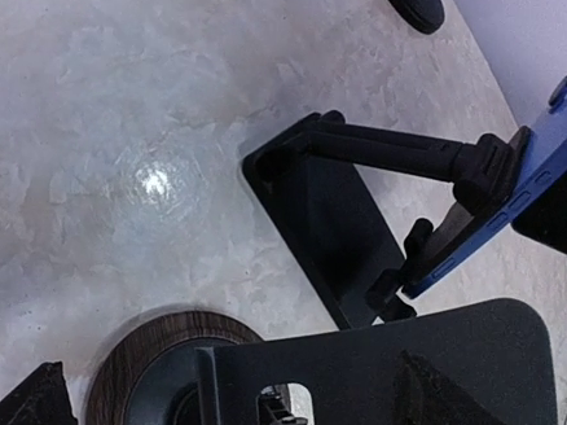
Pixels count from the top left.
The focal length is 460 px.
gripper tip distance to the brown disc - 8.5 cm
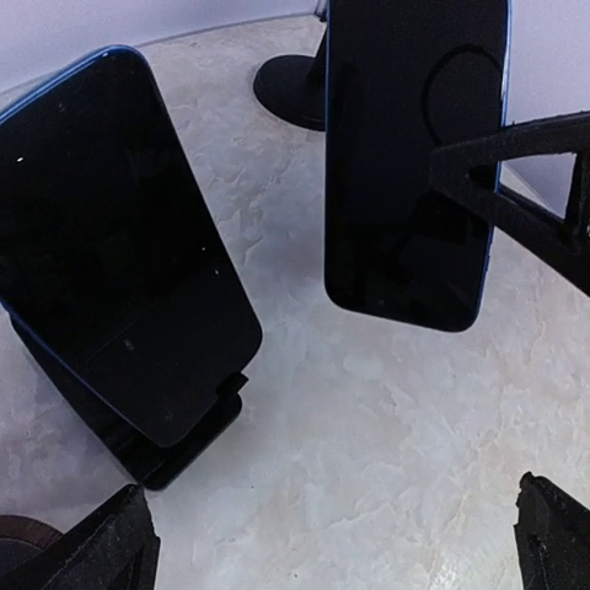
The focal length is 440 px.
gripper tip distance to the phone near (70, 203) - 10.3 cm
